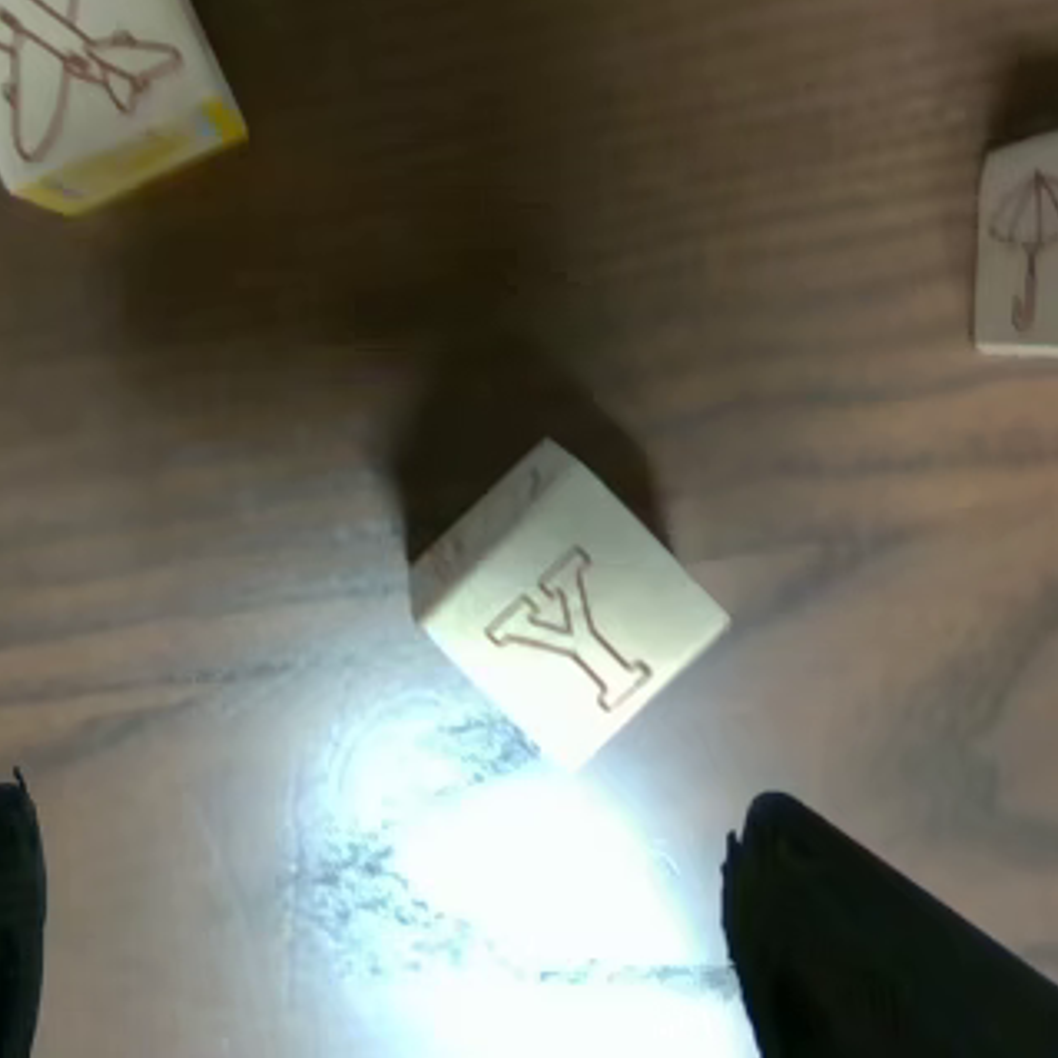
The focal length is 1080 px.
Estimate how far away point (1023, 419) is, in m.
0.166
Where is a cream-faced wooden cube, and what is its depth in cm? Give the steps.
Position in the image: (562, 605)
Edge pixels: (477, 685), (644, 524)
Apparent span = sqrt((644 - 477)^2 + (685 - 524)^2) = 232 px
Physical span: about 3.0 cm
Depth = focal length * physical span / apparent span = 1080 * 3.0 / 232 = 14.0 cm
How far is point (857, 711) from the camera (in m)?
0.172
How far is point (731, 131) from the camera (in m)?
0.160
